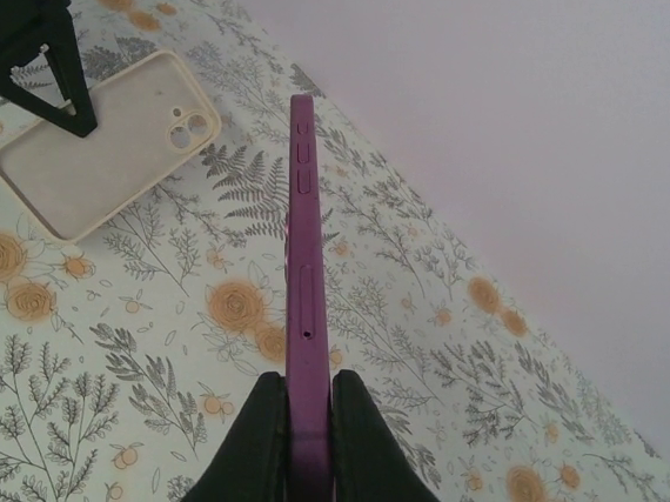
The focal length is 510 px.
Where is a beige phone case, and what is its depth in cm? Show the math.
Pixel: (76, 178)
Opposite edges: (24, 206), (194, 80)
Apparent size = √((194 - 24)² + (206 - 80)²) = 212 px
Physical size ≈ 15.0 cm
Depth = focal length · physical size / apparent size = 510 · 15.0 / 212 = 36.1 cm
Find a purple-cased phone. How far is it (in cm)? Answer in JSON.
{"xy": [308, 367], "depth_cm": 8.8}
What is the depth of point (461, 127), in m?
0.497
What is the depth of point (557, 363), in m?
0.503
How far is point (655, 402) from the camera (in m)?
0.475
